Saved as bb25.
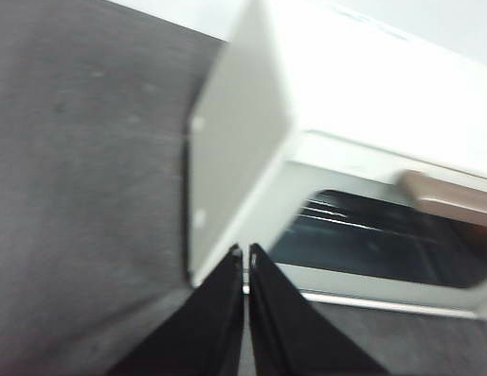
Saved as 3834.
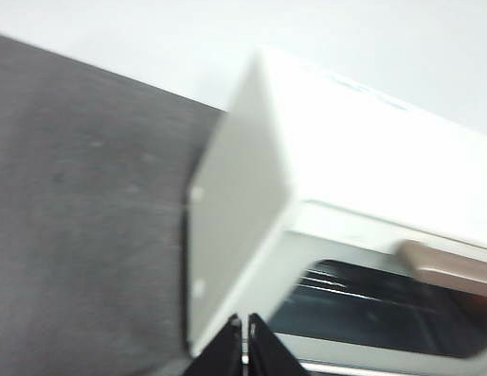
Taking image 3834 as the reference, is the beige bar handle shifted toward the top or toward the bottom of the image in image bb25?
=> toward the top
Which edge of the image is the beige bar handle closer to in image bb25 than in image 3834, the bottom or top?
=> top
